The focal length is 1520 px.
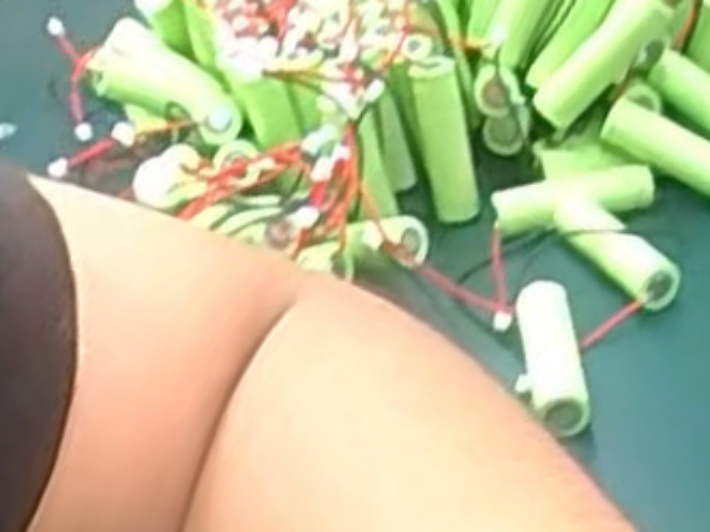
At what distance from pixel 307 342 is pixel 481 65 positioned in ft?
0.686

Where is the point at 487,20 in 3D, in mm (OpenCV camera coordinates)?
(45, -82, 512)

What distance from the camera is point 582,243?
433 millimetres

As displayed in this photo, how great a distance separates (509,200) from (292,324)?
0.178 m

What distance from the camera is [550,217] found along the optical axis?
451 millimetres

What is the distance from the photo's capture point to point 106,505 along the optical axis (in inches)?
10.33

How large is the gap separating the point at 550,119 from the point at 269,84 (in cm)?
8.7

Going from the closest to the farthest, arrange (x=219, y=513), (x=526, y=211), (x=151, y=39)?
1. (x=219, y=513)
2. (x=526, y=211)
3. (x=151, y=39)

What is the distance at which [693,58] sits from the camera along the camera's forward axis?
0.490 meters

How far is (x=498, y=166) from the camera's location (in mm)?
493

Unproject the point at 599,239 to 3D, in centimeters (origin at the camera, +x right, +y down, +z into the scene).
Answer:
(6.9, -0.8, 43.0)

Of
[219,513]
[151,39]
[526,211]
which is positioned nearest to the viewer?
[219,513]

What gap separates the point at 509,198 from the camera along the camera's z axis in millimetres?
462

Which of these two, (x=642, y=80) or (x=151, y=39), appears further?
(x=151, y=39)

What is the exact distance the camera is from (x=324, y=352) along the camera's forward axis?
0.952 feet

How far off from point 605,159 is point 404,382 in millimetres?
213

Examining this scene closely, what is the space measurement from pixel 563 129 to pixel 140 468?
0.244m

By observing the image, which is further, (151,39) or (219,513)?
(151,39)

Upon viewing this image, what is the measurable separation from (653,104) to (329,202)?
11.9 centimetres

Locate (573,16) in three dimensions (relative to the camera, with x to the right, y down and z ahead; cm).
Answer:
(7.0, -8.1, 49.0)

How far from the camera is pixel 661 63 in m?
0.476

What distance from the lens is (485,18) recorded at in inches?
20.15

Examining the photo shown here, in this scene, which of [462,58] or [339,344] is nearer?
[339,344]
